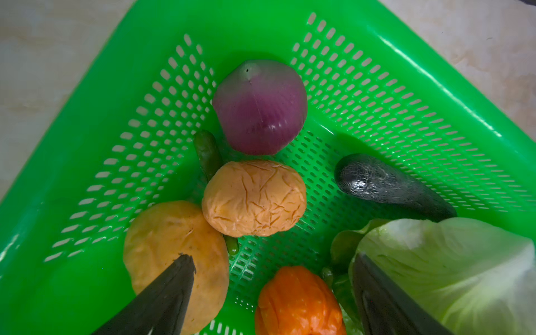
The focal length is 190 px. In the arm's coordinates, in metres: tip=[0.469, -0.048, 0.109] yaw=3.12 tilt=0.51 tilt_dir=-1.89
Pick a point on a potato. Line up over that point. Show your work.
Potato: pixel (255, 198)
Going straight down, the gripper lands at: (259, 234)
Offset right in the image ≈ -0.003 m
Offset up in the image ≈ 0.026 m
Image right, in the arm's axes = (cos(yaw), sin(yaw)) = (cos(3.12), sin(3.12)) = (-1.000, 0.022)
Image up, in the arm's axes = (-sin(yaw), cos(yaw)) = (-0.022, -1.000)
Move = offset right * image right + offset up * image up = -0.003 * (-1.000, 0.022) + 0.026 * (-0.022, -1.000) = (0.002, -0.026) m
New position = tip + move = (0.469, -0.048) + (0.002, -0.026) = (0.471, -0.074) m
Distance to move = sqrt(0.002^2 + (-0.026)^2) = 0.026 m
Lined up before moving (within 0.02 m)? 0.026 >= 0.02, so no
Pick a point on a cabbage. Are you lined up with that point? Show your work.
Cabbage: pixel (462, 265)
Going straight down, the gripper lands at: (259, 234)
Offset right in the image ≈ 0.153 m
Offset up in the image ≈ -0.026 m
Image right, in the arm's axes = (cos(yaw), sin(yaw)) = (cos(3.12), sin(3.12)) = (-1.000, 0.022)
Image up, in the arm's axes = (-sin(yaw), cos(yaw)) = (-0.022, -1.000)
Move = offset right * image right + offset up * image up = 0.153 * (-1.000, 0.022) + (-0.026) * (-0.022, -1.000) = (-0.152, 0.029) m
New position = tip + move = (0.469, -0.048) + (-0.152, 0.029) = (0.317, -0.019) m
Distance to move = sqrt((-0.152)^2 + 0.029^2) = 0.155 m
Lined up (within 0.02 m)? 0.155 >= 0.02, so no
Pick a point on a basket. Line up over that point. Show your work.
Basket: pixel (393, 106)
Going straight down, the gripper lands at: (259, 234)
Offset right in the image ≈ 0.100 m
Offset up in the image ≈ 0.088 m
Image right, in the arm's axes = (cos(yaw), sin(yaw)) = (cos(3.12), sin(3.12)) = (-1.000, 0.022)
Image up, in the arm's axes = (-sin(yaw), cos(yaw)) = (-0.022, -1.000)
Move = offset right * image right + offset up * image up = 0.100 * (-1.000, 0.022) + 0.088 * (-0.022, -1.000) = (-0.102, -0.086) m
New position = tip + move = (0.469, -0.048) + (-0.102, -0.086) = (0.367, -0.134) m
Distance to move = sqrt((-0.102)^2 + (-0.086)^2) = 0.133 m
Lined up before moving (within 0.02 m)? 0.133 >= 0.02, so no
